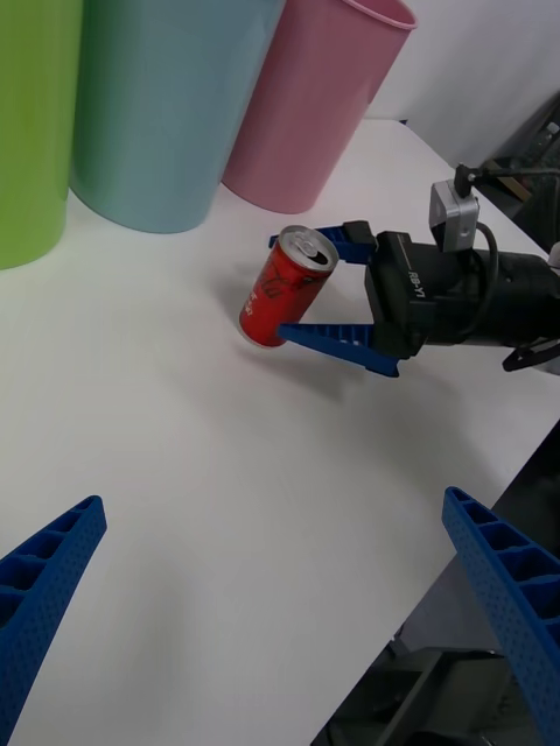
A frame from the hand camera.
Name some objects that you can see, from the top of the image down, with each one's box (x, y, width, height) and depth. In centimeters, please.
1. pink bin: [223, 0, 193, 213], 43.2 cm
2. light blue bin: [71, 0, 215, 233], 34.9 cm
3. green bin: [0, 0, 83, 268], 26.3 cm

